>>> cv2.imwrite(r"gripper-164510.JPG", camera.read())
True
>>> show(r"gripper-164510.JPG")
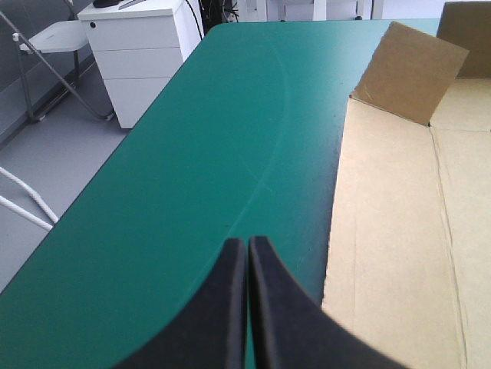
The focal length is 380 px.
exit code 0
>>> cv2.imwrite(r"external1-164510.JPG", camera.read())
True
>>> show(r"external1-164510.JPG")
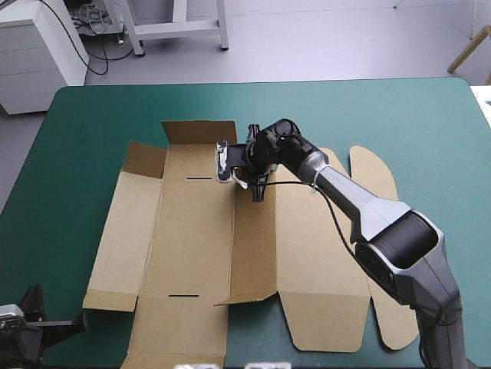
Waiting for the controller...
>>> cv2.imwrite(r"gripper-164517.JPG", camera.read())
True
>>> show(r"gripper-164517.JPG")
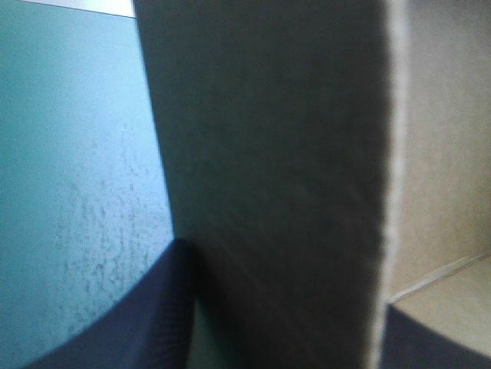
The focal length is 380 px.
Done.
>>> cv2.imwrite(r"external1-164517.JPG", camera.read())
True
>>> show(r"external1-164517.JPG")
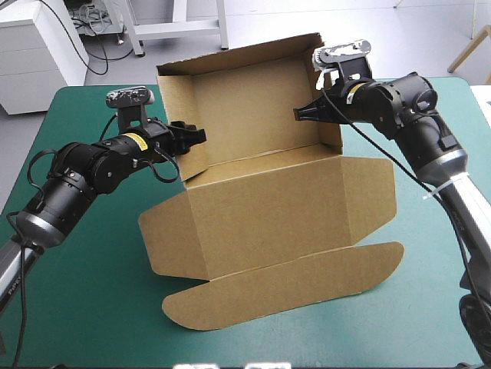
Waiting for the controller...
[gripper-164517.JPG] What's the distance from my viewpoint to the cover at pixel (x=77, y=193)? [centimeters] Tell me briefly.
Somewhere near 37.1 cm.

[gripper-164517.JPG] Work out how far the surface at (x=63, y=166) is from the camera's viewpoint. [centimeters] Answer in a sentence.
The depth is 38.0 cm.

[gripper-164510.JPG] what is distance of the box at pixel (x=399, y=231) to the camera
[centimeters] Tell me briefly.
About 33.1 cm from the camera.

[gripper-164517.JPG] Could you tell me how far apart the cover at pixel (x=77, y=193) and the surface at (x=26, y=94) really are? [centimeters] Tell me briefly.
Looks like 12.9 cm.

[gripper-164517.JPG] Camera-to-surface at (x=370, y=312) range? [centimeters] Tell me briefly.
Roughly 7.5 cm.

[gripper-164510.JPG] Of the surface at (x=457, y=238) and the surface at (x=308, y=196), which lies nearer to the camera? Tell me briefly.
The surface at (x=457, y=238), it seems.

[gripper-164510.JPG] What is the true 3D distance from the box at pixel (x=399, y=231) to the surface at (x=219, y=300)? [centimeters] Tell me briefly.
28.8 cm

